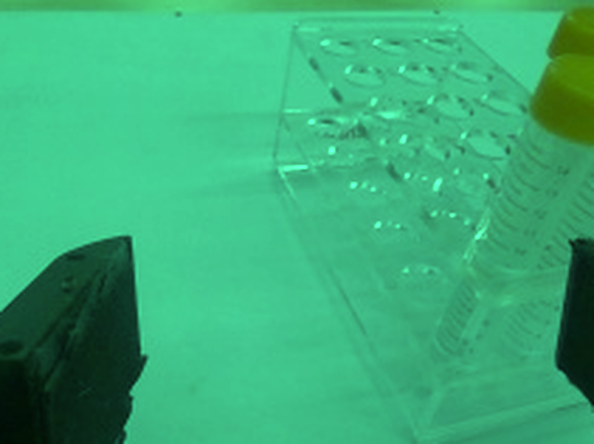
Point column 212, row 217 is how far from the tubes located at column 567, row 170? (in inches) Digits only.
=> 6.3
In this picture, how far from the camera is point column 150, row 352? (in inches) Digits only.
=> 8.2
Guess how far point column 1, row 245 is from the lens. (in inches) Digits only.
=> 9.3
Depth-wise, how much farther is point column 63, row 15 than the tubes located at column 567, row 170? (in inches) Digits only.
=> 9.9
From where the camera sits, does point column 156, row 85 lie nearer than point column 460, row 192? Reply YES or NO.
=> NO
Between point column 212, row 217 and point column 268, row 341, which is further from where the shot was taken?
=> point column 212, row 217
